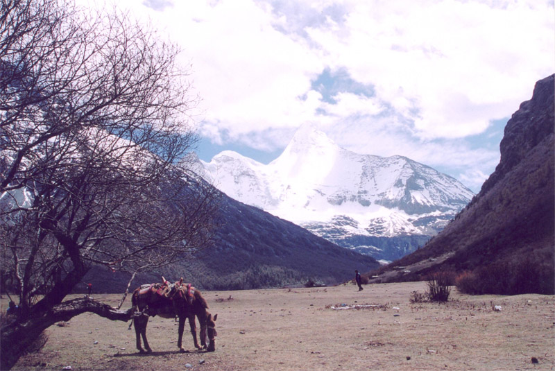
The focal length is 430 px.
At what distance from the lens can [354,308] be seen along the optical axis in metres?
16.8

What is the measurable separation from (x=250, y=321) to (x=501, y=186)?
150 ft

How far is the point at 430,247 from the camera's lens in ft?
178

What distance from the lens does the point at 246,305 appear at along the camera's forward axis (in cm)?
2462

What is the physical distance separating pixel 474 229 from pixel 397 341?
44.4m

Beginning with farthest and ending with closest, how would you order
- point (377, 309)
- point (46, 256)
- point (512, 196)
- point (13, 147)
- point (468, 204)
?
1. point (468, 204)
2. point (512, 196)
3. point (377, 309)
4. point (46, 256)
5. point (13, 147)

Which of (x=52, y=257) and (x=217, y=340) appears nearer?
(x=52, y=257)

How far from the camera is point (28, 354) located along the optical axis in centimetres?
895

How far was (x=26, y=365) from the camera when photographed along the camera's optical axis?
828 centimetres

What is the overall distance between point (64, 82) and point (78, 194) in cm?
185

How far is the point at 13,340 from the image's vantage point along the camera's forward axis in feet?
25.1

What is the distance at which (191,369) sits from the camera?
24.2 ft

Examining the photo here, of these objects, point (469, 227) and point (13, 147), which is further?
point (469, 227)

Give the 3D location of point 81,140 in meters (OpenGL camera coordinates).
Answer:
(-3.15, 0.72, -6.97)

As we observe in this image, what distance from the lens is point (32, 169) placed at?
6742 mm

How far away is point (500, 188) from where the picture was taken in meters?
51.6

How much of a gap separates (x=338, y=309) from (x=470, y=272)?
10159 mm

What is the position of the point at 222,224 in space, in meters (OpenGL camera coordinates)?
(-1.41, -0.99, -11.07)

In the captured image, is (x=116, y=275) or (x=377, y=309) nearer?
(x=377, y=309)

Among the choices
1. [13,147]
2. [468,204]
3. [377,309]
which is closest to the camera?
[13,147]

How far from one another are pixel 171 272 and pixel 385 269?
2716 centimetres

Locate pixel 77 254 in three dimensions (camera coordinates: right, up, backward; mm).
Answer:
(-3779, -1310, -8195)

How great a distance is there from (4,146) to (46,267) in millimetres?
2508
